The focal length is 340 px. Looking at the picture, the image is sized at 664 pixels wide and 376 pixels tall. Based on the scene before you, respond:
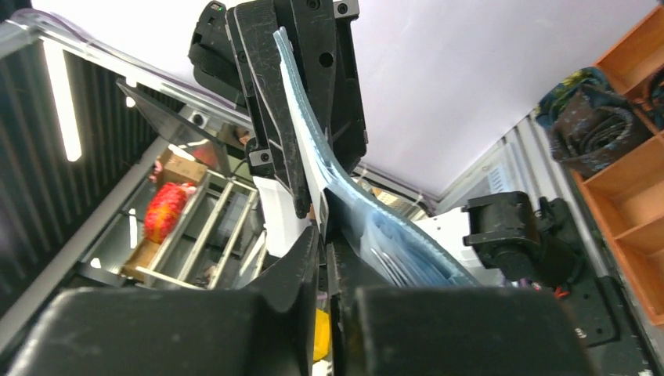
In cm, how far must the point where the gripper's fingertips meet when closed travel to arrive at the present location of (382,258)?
4.8

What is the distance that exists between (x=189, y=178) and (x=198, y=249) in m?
0.873

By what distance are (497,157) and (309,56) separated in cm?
59.1

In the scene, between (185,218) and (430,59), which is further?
(185,218)

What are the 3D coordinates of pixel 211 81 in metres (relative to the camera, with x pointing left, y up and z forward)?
(0.101, 0.097, 0.293)

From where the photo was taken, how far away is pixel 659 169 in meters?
0.367

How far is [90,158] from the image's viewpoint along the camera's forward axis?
340.2 centimetres

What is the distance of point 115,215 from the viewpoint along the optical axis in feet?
12.591

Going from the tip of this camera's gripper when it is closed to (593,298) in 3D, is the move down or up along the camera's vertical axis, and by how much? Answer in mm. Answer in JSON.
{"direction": "down", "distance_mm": 102}

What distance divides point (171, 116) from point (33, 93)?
2.687 meters

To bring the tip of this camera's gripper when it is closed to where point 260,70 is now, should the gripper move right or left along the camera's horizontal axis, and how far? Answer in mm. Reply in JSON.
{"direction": "left", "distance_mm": 32}

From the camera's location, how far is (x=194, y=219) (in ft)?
13.751

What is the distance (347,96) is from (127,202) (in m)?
4.457

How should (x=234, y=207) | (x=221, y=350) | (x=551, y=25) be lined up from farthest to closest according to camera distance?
(x=234, y=207) > (x=551, y=25) > (x=221, y=350)

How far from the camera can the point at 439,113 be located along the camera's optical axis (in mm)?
653

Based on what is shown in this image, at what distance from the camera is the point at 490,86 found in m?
0.599

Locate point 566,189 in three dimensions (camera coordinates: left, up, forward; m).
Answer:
(-0.340, 0.004, 0.479)

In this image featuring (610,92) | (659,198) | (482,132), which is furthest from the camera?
(482,132)

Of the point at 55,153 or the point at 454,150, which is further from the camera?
the point at 55,153

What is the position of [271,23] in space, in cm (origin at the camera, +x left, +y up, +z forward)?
(3.0, 8.8, 17.7)

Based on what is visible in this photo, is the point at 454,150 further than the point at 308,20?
Yes

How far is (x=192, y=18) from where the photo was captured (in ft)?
1.952

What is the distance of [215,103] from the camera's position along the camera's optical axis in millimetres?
699

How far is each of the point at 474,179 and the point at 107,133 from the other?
152.27 inches

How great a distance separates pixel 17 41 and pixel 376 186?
0.740 metres

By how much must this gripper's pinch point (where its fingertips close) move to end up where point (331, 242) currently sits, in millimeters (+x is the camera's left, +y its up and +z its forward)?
(-4, 1, -31)

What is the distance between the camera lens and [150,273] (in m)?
3.490
